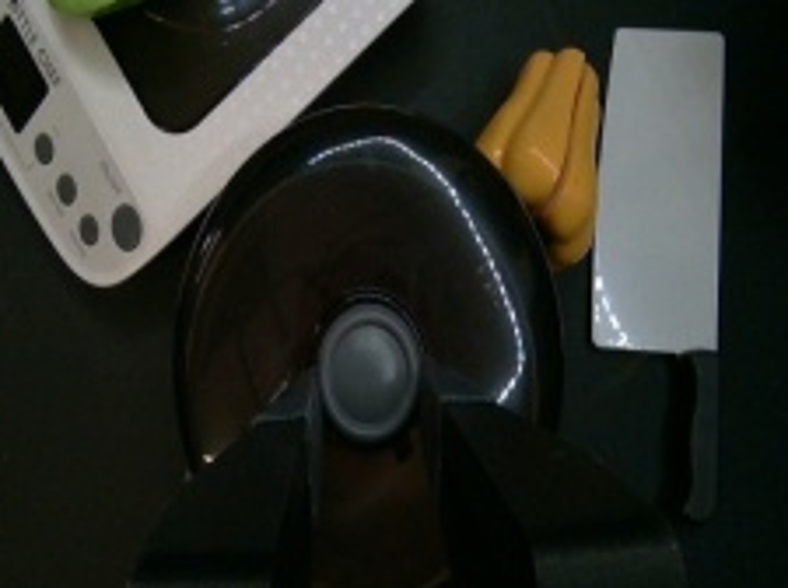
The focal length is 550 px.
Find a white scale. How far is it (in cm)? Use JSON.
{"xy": [173, 40], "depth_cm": 21.6}
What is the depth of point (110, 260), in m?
0.221
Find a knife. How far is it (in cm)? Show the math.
Location: (660, 180)
Edges: (593, 272), (715, 275)
Size in the image = √((715 - 593)² + (275 - 272)²) = 122 px
Actual size ≈ 5.3 cm
Depth = focal length · actual size / size in the image = 550 · 5.3 / 122 = 23.9 cm
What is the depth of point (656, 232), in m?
0.234
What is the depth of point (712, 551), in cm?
23.2
